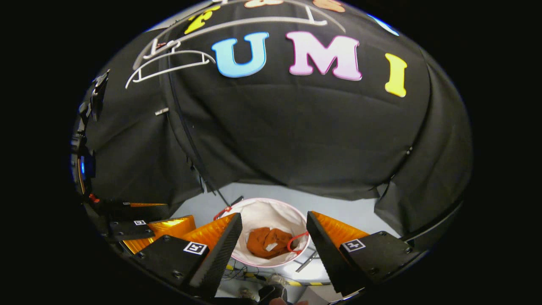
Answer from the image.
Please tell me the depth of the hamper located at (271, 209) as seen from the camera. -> Maybe 533 mm.
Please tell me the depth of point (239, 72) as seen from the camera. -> Maybe 559 mm.
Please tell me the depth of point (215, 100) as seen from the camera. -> Maybe 712 mm.
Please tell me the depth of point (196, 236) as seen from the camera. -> Maybe 83 mm.
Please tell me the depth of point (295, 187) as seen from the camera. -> Maybe 1038 mm.
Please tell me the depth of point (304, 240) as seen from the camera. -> Maybe 371 mm.
